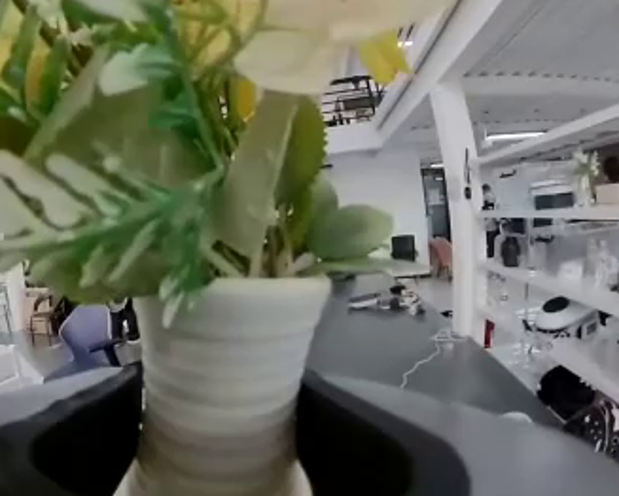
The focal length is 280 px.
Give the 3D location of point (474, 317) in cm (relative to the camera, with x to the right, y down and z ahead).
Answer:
(158.1, 64.3, 272.0)

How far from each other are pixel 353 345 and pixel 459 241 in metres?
1.40

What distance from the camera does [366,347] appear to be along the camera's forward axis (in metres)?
2.83

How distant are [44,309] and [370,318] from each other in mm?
4268

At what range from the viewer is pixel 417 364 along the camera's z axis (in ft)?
7.91

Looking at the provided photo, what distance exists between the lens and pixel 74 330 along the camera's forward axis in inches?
56.46

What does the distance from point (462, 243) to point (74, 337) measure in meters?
3.26

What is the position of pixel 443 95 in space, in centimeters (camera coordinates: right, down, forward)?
(133.4, -137.7, 255.8)

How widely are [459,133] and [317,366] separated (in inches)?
95.94

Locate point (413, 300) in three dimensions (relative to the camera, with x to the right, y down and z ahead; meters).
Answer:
(1.370, 0.671, 3.865)

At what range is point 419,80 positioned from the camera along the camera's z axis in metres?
2.85

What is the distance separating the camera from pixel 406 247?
598.7cm

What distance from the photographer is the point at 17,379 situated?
0.73 metres

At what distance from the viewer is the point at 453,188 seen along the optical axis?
8.893ft

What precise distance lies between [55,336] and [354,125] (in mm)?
5708

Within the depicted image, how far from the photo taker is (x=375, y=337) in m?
3.04

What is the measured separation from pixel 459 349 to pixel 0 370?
3.22 metres

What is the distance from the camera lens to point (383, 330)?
125.99 inches
